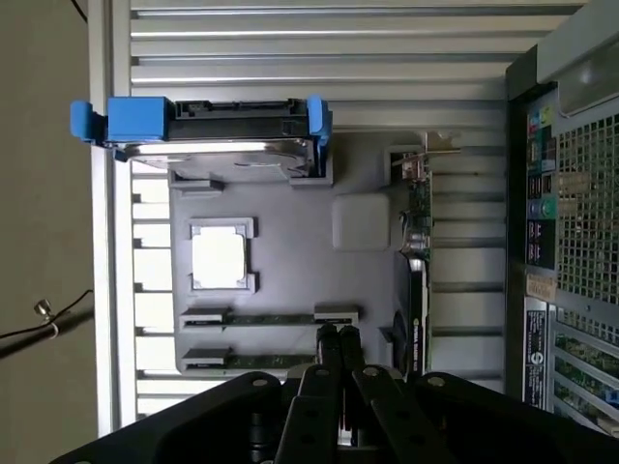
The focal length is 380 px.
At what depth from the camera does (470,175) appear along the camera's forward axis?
32.9cm

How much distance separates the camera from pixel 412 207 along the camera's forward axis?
277 mm

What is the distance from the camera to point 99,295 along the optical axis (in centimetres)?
33.9

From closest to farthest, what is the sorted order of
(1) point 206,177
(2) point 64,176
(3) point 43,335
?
(1) point 206,177 → (3) point 43,335 → (2) point 64,176

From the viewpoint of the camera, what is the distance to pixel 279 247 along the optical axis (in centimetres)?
32.3

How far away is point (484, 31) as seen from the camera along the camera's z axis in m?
0.32

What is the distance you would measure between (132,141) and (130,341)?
0.758 ft

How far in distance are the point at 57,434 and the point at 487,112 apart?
5.210ft

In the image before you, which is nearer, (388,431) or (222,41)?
(388,431)

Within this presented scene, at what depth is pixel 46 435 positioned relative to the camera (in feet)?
4.19

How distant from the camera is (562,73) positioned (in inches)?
9.97

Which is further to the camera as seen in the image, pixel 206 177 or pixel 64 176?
pixel 64 176

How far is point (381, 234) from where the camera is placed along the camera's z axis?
0.18 m

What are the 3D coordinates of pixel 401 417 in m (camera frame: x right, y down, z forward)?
(0.021, 0.041, 0.085)

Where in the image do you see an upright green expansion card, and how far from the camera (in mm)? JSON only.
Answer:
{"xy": [416, 271], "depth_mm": 251}

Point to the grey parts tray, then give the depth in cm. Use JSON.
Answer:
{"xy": [290, 232], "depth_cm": 32.3}

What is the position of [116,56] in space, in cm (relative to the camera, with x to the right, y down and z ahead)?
(-17.0, -15.9, 33.2)

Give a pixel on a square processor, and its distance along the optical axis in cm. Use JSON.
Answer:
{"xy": [221, 261], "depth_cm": 31.2}

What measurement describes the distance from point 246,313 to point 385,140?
0.621ft

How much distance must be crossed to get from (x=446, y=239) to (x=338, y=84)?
6.47 inches
